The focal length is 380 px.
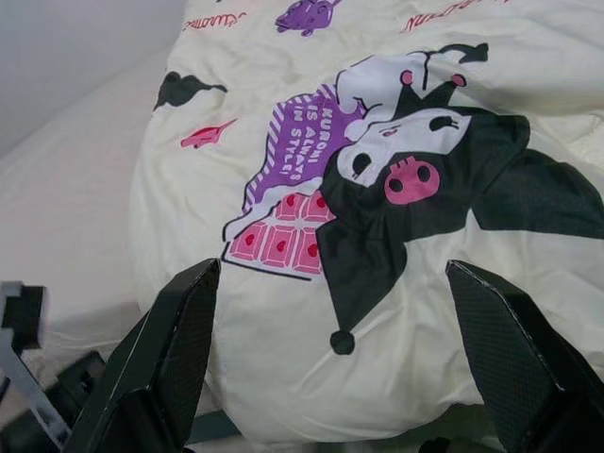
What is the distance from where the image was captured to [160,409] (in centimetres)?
6.9

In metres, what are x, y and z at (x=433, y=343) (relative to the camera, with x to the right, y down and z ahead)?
(0.082, 0.074, 0.235)

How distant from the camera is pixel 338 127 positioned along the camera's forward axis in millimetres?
345

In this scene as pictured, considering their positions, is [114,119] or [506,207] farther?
[114,119]

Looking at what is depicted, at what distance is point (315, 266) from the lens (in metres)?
0.283

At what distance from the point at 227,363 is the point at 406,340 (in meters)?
0.149

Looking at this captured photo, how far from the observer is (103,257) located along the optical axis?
0.467 m

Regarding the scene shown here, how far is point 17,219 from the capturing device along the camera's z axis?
0.787 meters

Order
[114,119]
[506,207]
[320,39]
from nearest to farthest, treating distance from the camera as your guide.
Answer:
[506,207], [320,39], [114,119]

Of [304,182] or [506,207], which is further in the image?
[304,182]

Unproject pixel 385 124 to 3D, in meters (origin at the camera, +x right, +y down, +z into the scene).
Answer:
(0.071, -0.081, 0.317)

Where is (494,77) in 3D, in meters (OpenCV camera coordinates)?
(0.132, -0.098, 0.259)

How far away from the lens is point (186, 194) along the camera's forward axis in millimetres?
391

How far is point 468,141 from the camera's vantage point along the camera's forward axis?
258mm

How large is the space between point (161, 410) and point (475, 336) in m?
0.075

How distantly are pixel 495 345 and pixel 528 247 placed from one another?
15.1cm

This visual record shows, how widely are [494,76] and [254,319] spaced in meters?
0.247

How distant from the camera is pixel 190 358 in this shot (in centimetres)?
8.3

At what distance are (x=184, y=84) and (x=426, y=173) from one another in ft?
1.500

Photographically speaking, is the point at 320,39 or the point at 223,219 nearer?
the point at 223,219

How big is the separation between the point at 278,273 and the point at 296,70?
309mm

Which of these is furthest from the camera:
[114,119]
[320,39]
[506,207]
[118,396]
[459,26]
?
[114,119]

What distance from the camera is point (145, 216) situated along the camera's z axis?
1.352 ft
